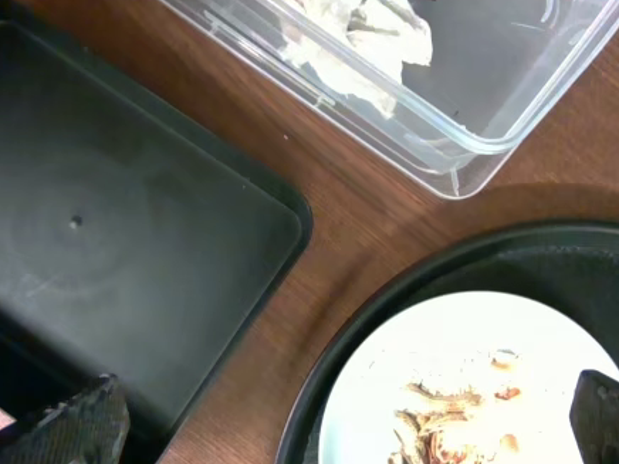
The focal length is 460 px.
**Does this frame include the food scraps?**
yes

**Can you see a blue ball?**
no

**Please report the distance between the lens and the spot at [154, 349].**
11.7 inches

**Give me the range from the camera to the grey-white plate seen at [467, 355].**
10.7 inches

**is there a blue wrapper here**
no

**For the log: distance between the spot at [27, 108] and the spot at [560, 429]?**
15.5 inches

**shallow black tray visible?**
yes

